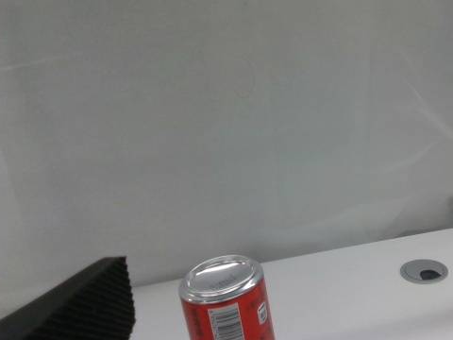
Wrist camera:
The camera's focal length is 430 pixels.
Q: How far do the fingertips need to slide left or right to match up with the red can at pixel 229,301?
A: Looks like 4.5 cm left.
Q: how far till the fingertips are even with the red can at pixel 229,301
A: It's 11.9 cm.
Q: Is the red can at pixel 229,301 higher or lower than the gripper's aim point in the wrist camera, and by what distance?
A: Offset is 9.5 cm down.
